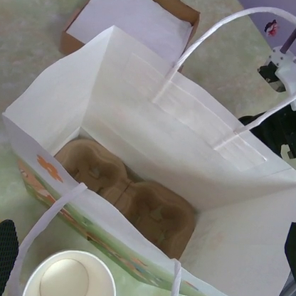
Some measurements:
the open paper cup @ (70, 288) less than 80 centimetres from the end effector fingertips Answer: yes
